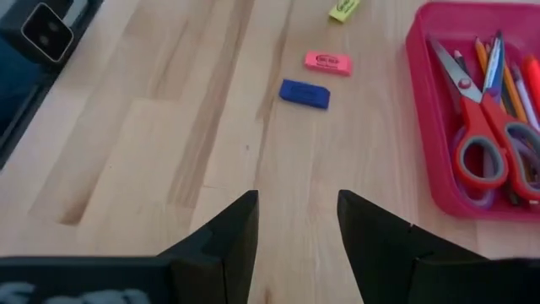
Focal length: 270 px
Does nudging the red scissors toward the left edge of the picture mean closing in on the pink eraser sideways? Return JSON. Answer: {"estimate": "yes"}
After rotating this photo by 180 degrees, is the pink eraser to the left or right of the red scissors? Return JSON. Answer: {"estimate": "right"}
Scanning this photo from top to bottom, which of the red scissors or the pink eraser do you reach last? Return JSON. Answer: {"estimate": "the red scissors"}
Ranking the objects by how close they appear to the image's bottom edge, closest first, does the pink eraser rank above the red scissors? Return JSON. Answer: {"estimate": "no"}
